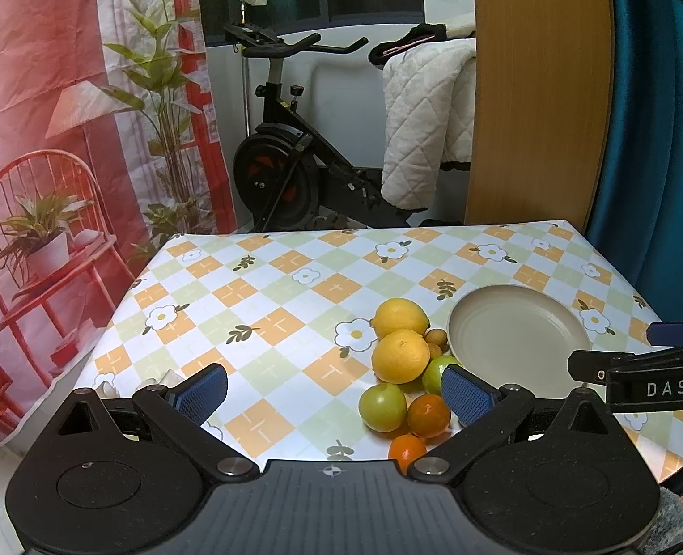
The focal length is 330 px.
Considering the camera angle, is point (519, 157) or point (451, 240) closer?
point (451, 240)

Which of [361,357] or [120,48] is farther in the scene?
[120,48]

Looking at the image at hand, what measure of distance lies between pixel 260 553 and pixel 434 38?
1083 millimetres

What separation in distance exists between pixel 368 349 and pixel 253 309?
6.95 inches

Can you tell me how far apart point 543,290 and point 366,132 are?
116.2 cm

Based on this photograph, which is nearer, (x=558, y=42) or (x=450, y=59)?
(x=558, y=42)

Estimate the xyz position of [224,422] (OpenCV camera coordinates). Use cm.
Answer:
(-12.5, 15.4, 31.9)

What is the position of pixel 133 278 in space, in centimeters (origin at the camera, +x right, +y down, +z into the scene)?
(-65.8, -0.2, 91.4)

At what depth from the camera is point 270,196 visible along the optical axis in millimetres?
1417

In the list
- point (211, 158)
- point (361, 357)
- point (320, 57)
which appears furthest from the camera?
point (320, 57)

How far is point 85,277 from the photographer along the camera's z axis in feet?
2.475

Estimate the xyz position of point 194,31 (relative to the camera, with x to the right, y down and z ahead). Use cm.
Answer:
(-47.8, -82.7, 80.9)

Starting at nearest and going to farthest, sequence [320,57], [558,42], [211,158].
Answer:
[558,42] < [211,158] < [320,57]

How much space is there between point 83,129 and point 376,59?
92.9 cm

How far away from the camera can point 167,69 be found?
792 millimetres

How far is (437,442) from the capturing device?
28.9 centimetres

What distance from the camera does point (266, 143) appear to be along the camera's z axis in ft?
4.219

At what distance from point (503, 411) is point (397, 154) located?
907 mm

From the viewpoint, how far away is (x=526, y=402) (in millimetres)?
83

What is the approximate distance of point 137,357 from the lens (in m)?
0.390

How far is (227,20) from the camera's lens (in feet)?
4.256

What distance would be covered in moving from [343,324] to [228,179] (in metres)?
0.955

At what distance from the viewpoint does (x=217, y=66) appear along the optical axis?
1265 millimetres
